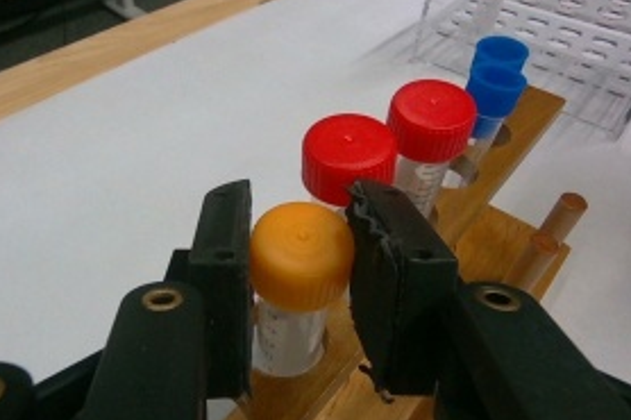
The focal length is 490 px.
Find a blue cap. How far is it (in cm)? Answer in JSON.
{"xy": [495, 85], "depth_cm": 15.4}
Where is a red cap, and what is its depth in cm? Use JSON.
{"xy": [348, 146], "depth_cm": 9.5}
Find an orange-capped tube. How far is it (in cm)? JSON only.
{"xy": [303, 244], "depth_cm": 8.9}
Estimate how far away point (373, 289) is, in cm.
8.2
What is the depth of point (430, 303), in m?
0.072
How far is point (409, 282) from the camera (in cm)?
7.2
